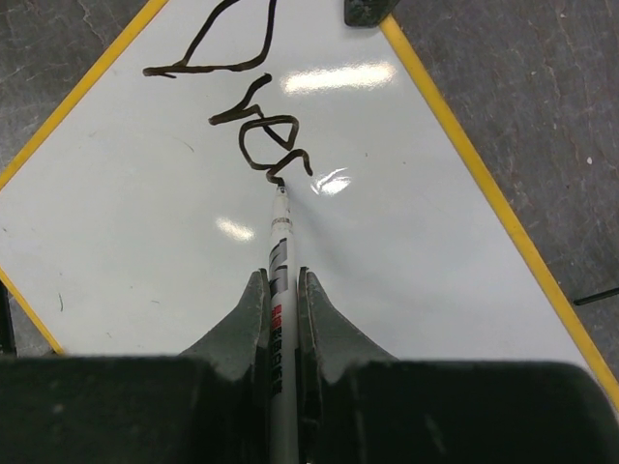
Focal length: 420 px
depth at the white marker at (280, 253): 15 centimetres
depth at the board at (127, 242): 23 centimetres
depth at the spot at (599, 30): 47 centimetres
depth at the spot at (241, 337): 8 centimetres
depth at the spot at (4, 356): 28 centimetres
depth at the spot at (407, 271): 18 centimetres
